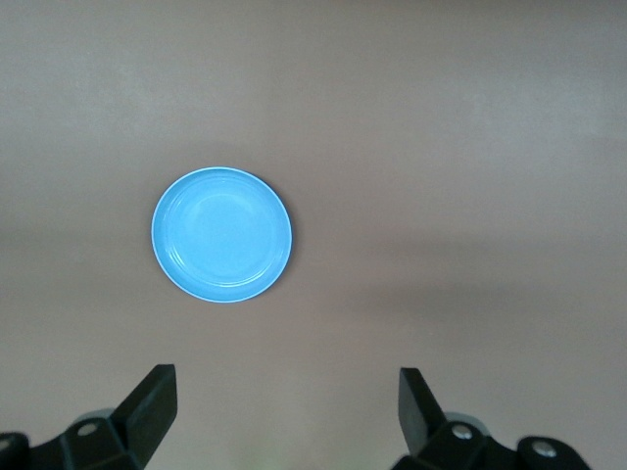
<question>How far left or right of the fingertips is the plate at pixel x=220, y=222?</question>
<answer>5 inches to the left</answer>
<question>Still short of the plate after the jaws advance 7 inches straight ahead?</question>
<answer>yes</answer>
